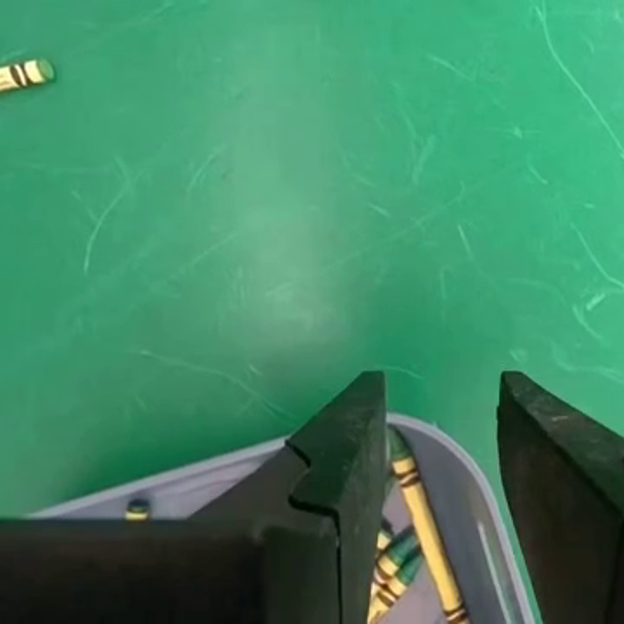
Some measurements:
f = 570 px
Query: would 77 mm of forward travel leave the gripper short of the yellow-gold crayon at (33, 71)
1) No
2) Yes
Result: 2)
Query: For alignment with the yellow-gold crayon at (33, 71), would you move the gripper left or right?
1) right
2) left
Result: 2)
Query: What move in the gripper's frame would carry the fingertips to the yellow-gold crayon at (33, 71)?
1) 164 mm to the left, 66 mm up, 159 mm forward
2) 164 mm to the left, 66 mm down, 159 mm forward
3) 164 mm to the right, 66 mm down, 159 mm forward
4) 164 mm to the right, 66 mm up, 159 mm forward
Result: 1)
